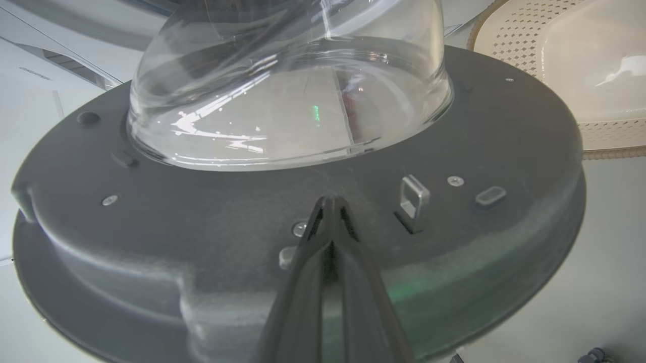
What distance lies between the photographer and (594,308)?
0.389 metres

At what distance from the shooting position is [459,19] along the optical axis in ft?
1.364

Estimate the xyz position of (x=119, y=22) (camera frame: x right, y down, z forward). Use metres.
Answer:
(-0.220, -0.192, 0.255)

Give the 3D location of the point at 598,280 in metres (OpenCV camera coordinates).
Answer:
(0.442, 0.127, 0.382)

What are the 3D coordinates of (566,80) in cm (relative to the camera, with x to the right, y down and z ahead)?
(35.2, -17.6, 34.7)

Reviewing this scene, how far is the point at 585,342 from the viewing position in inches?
15.38

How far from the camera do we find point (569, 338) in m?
0.404

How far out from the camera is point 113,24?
25.3 centimetres

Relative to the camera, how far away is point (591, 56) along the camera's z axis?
326 mm

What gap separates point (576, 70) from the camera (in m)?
0.339

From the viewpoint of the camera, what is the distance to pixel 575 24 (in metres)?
0.311

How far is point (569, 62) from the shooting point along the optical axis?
1.112 ft
